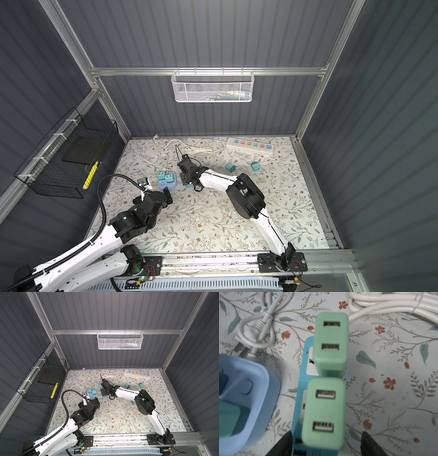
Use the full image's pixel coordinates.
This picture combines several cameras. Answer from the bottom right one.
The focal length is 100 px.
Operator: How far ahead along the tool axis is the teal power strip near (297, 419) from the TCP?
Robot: Still 0.5 inches.
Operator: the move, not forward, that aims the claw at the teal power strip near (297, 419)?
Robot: Adjust 1.1 inches left and 0.3 inches up.
